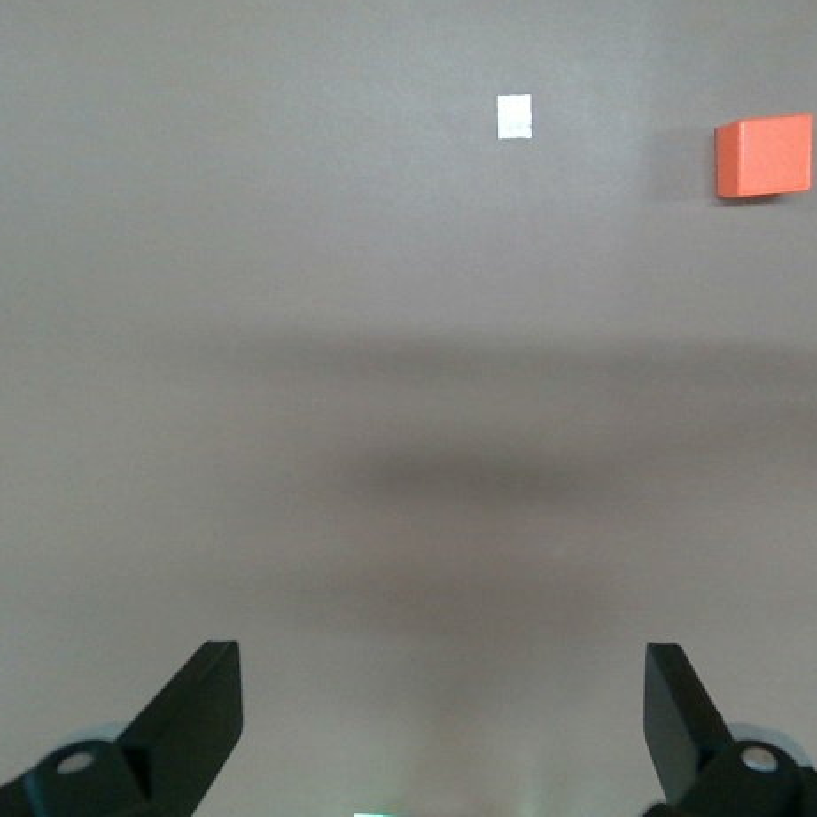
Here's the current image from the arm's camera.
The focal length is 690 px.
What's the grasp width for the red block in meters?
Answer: About 0.062 m.
